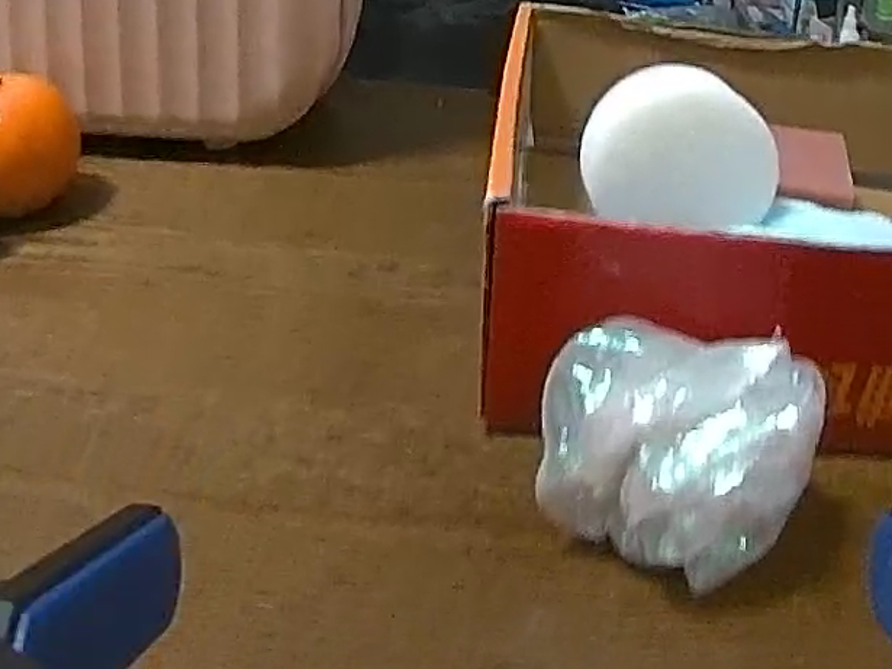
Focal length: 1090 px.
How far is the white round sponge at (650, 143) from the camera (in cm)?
35.4
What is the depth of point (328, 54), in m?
0.471
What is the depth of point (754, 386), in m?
0.243
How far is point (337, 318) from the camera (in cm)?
36.1
